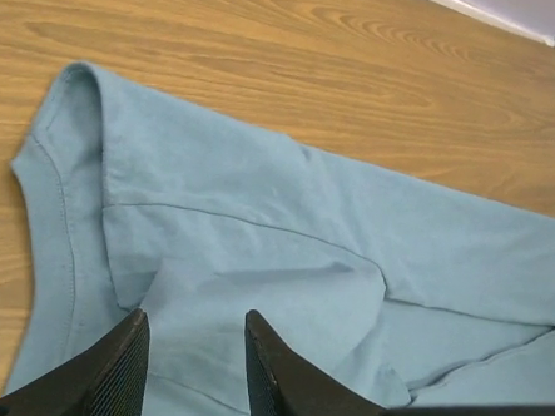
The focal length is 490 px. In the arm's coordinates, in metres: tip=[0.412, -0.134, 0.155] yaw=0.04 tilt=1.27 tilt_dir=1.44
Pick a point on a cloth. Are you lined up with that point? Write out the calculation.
Cloth: at (425, 292)
Going straight down, the gripper lands at: (82, 373)
Gap right in the picture: about 0.272 m
Gap up in the picture: about 0.079 m
Picture right, in the arm's axes = (cos(yaw), sin(yaw)) = (cos(0.04), sin(0.04)) = (0.999, 0.040)
Picture up, in the arm's axes = (-sin(yaw), cos(yaw)) = (-0.040, 0.999)
Move = gap right * picture right + gap up * picture up = 0.272 * (0.999, 0.040) + 0.079 * (-0.040, 0.999) = (0.269, 0.090) m
New position = tip + move = (0.412, -0.134) + (0.269, 0.090) = (0.681, -0.044) m
Length of the move = sqrt(0.269^2 + 0.090^2) = 0.284 m
Lined up (within 0.02 m)? 0.284 >= 0.02, so no
